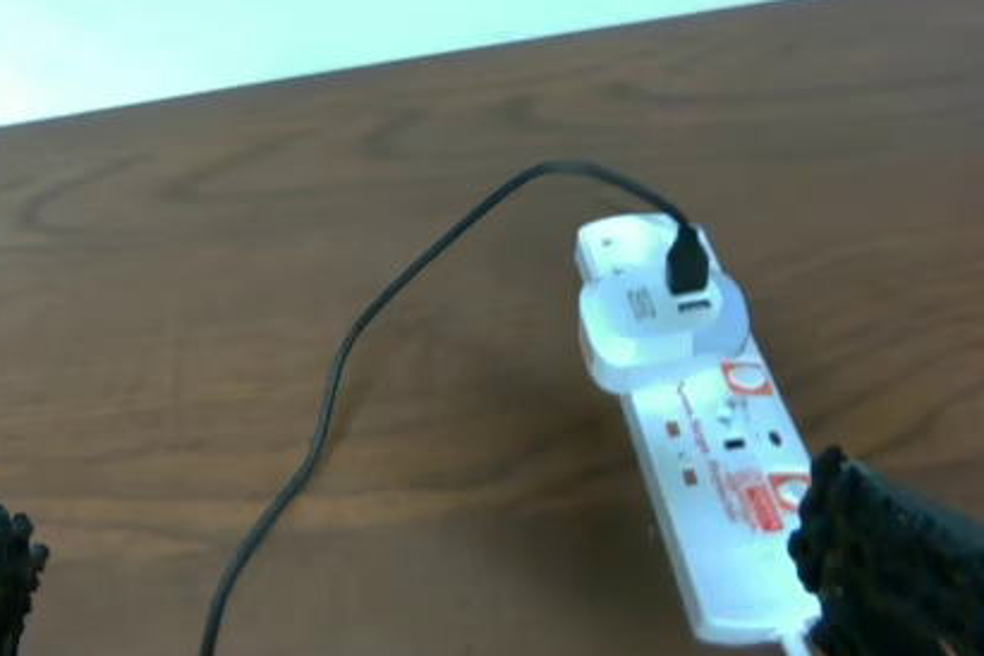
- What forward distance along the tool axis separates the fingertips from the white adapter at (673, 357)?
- around 21.0 cm
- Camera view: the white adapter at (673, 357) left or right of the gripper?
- right
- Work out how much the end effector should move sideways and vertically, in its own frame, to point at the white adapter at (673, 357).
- right by 12.1 cm, then down by 9.9 cm
